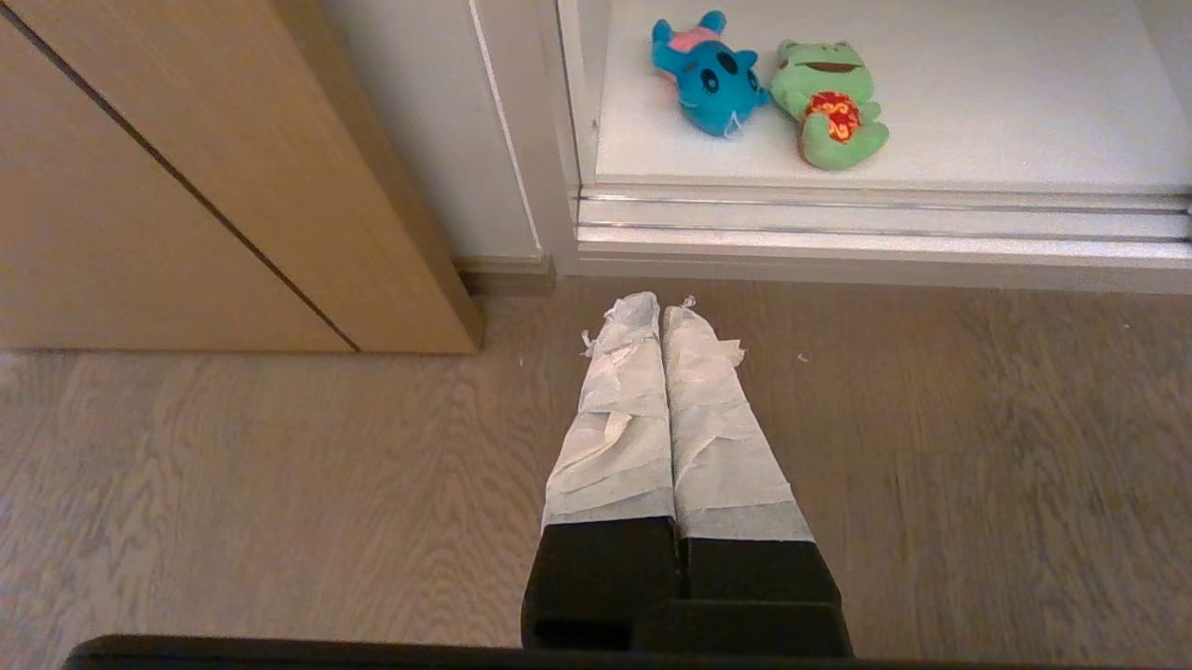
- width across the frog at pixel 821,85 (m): 0.113
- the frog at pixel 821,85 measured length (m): 0.177
